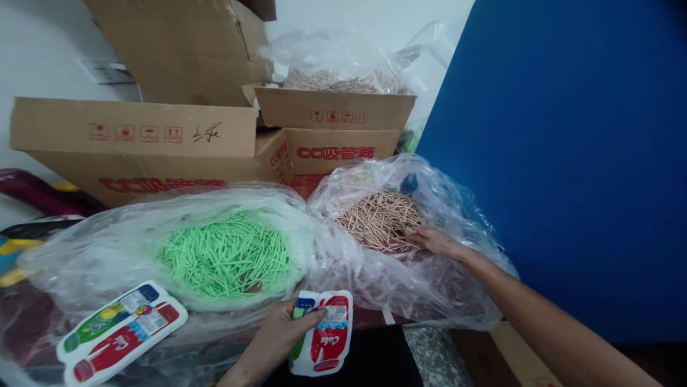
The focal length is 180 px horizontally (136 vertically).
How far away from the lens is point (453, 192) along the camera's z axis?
1.577 feet

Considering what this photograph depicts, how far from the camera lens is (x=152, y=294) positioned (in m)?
0.345

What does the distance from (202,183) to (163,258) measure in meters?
0.231

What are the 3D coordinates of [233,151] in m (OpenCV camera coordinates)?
(-0.238, -0.120, 0.397)

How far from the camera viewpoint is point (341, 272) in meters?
0.392

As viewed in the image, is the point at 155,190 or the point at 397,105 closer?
the point at 155,190

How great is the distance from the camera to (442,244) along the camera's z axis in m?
0.380

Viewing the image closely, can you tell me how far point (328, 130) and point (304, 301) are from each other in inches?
24.02

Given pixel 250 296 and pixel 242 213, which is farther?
pixel 242 213

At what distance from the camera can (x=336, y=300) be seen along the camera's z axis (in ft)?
0.945

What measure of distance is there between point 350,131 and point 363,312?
0.664m

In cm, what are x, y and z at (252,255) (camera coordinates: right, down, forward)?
(-21.3, 19.5, 42.5)

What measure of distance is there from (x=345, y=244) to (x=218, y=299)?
0.278 metres

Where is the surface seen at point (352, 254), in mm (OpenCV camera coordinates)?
(20, 184, 409)

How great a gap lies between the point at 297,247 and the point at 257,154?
0.290 metres

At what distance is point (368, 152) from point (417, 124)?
22.2 cm

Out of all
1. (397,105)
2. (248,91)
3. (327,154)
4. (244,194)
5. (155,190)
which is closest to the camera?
(244,194)

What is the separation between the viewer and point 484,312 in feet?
1.103

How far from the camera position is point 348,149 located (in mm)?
702

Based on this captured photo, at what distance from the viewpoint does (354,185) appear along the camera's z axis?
0.557m

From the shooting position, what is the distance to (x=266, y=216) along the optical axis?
38.2cm

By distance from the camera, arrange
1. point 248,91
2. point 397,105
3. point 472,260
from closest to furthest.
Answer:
point 472,260 → point 248,91 → point 397,105
